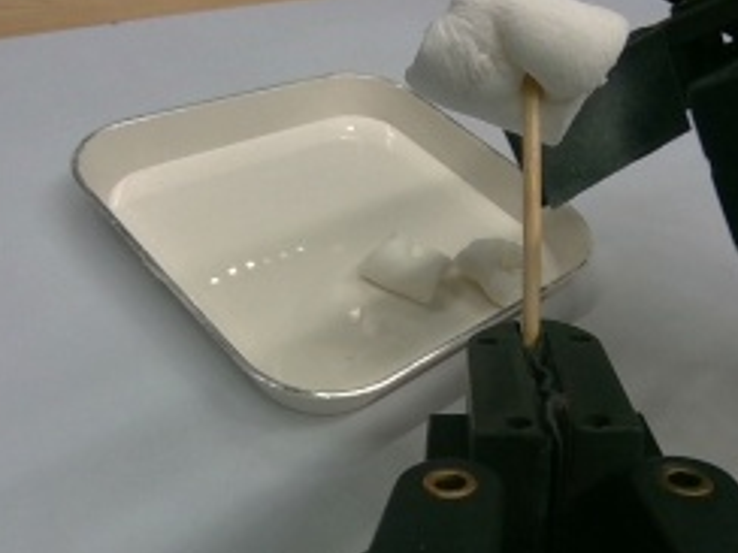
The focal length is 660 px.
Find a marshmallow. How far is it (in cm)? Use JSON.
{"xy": [406, 267], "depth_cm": 23.8}
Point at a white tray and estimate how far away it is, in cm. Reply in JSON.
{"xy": [255, 185], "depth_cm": 26.0}
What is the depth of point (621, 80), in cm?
14.5
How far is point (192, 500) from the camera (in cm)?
17.4
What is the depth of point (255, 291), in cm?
22.4
